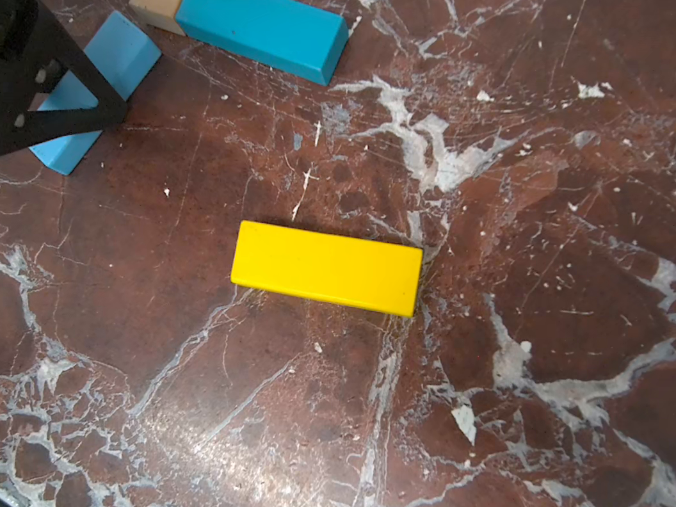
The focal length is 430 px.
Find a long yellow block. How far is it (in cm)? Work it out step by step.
Pixel: (326, 267)
Edge pixels: (235, 250), (418, 284)
Size in pixels = sqrt((418 - 235)**2 + (284 - 250)**2) = 186 px
Real size ~ 9.1 cm
Distance = focal length * real size / size in pixels = 430 * 9.1 / 186 = 21.0 cm
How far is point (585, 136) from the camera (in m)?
0.21
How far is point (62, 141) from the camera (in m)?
0.24
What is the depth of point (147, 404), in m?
0.23
